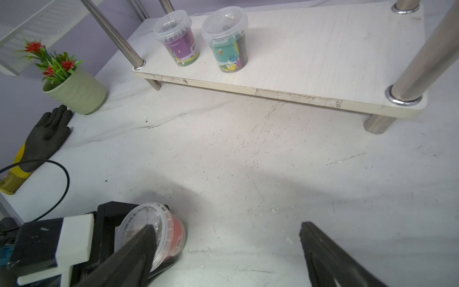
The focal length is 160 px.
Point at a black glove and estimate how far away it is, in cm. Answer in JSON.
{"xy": [50, 133], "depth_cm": 43.2}
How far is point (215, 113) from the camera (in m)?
0.33
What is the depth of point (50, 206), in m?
0.34
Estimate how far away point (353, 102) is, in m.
0.19
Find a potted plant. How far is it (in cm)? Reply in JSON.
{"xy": [70, 86], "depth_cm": 39.0}
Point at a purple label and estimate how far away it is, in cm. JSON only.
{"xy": [182, 49], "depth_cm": 29.5}
